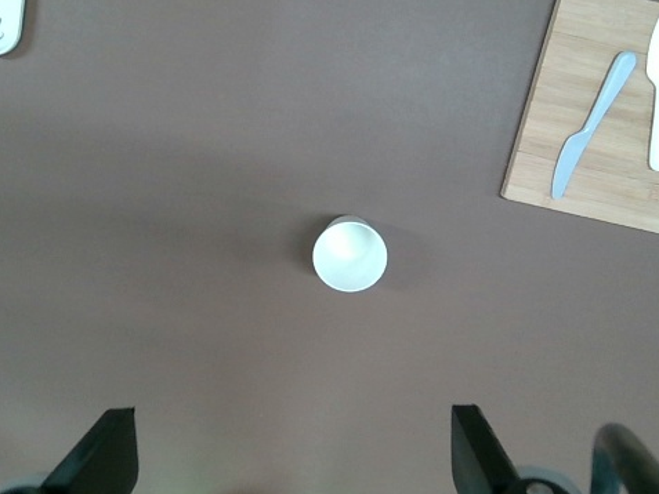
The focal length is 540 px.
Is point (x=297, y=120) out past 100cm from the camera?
Nope
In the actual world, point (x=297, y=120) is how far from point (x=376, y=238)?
16.5cm
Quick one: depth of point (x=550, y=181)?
60.7cm
